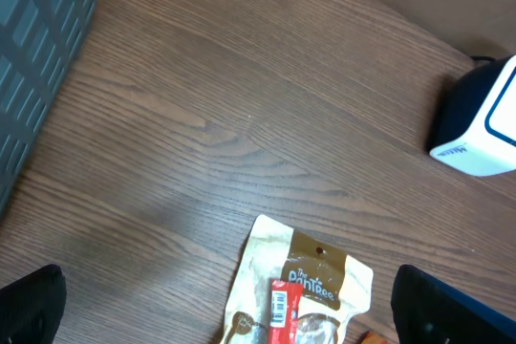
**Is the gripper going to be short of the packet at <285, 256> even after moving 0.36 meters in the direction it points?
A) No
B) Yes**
A

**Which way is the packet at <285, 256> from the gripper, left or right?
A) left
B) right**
B

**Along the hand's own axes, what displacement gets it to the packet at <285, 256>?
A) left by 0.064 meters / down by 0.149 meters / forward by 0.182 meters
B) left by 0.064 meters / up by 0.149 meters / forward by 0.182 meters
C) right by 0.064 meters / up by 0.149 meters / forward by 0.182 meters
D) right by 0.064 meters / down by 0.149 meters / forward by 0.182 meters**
D

